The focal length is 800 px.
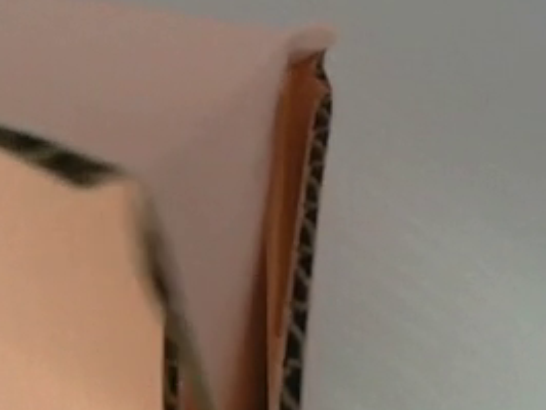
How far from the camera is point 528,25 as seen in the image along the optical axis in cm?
14.7

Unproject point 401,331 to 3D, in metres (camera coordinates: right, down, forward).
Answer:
(0.025, 0.024, 0.157)

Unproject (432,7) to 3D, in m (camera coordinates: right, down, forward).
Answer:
(0.029, -0.036, 0.147)

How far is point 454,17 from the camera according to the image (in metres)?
0.147

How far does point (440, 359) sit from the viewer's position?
15.8cm

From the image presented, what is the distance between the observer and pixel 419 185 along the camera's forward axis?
15.2 cm

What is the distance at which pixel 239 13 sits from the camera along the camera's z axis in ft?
0.483

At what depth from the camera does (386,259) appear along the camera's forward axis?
0.154 meters

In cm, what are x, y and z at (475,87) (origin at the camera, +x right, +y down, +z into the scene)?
(3.7, -2.2, 14.9)

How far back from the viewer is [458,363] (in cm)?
15.8

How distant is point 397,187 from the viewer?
152 millimetres

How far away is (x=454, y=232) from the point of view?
15.3cm

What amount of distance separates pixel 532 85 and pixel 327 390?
7.0 cm
